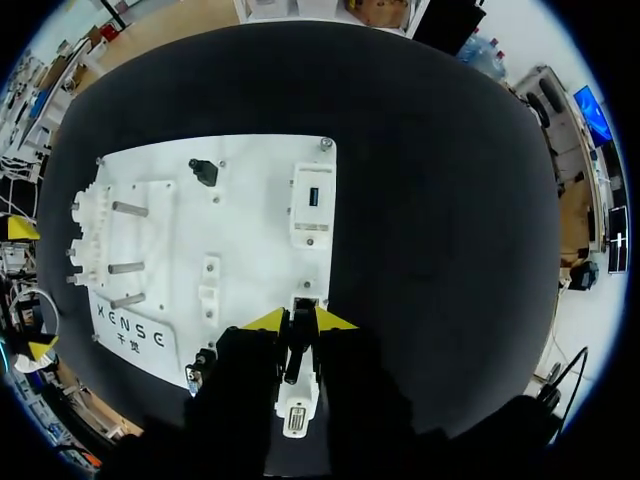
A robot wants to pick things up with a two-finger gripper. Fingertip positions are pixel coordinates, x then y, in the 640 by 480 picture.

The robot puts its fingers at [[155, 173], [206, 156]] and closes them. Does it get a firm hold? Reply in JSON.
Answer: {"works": false, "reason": "misses"}

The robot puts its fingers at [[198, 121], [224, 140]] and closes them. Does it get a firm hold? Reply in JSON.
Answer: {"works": false, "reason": "misses"}

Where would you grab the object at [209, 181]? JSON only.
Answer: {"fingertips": [[195, 179], [231, 178]]}

